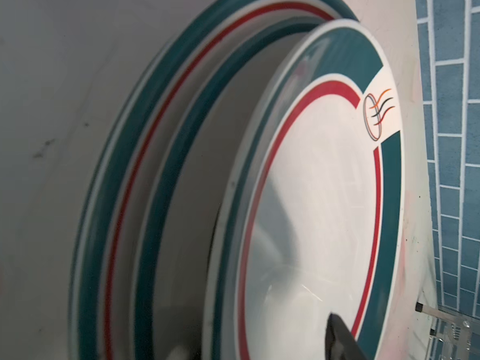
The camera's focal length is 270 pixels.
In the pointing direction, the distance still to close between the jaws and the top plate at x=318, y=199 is 59 mm.
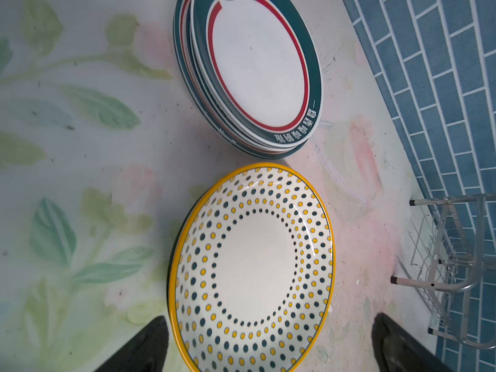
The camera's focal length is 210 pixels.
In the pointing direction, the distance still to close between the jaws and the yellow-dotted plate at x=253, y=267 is 130 mm.
